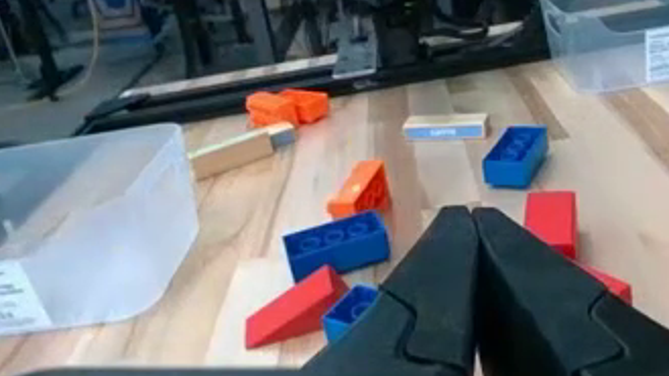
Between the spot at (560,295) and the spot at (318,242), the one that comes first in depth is the spot at (560,295).
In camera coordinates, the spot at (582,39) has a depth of 51.8 cm.
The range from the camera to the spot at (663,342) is 6.1 cm.
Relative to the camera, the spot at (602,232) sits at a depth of 35.7 cm.
